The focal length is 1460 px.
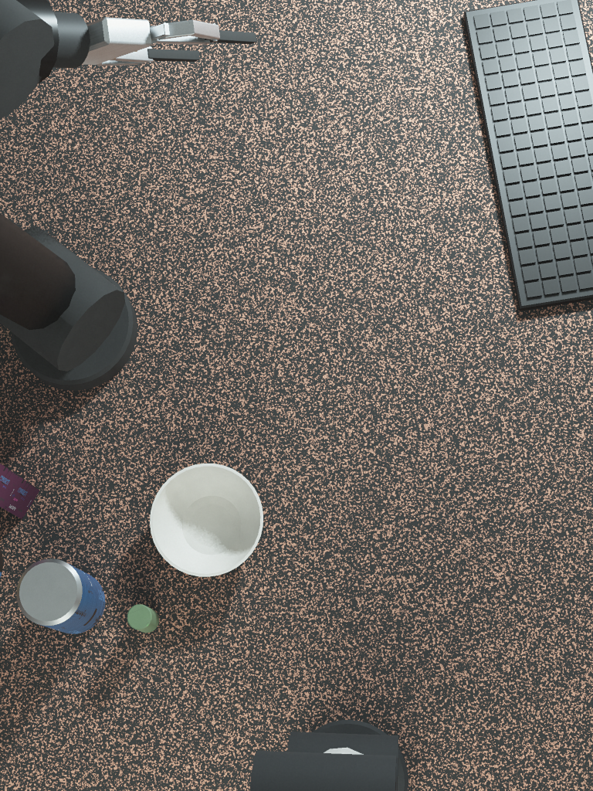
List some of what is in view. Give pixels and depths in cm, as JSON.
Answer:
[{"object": "bowl", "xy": [206, 520], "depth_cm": 155.8}, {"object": "cylinder", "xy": [143, 618], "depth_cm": 149.5}]

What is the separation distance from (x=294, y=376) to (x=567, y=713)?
45.6 centimetres

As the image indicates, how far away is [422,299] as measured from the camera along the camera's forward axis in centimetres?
160.1

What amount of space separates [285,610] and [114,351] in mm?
334

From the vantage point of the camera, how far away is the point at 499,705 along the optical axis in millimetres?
1496

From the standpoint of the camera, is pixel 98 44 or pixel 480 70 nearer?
pixel 98 44

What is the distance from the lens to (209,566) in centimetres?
153.2

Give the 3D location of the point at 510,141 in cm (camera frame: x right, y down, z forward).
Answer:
(23.8, -28.2, 161.8)

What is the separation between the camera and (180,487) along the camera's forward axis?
1.547 m

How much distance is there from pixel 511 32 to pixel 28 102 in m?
0.560

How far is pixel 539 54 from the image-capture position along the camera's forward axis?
1.639 metres

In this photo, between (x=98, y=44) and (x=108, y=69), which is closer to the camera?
(x=98, y=44)

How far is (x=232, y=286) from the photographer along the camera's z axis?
1620 mm

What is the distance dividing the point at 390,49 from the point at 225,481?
1.760ft

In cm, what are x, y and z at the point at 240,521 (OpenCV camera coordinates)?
(-6.0, 13.4, 155.4)

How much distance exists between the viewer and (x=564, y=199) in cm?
159.8

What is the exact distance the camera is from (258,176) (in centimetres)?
164.8

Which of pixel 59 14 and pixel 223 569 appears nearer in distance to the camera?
pixel 59 14
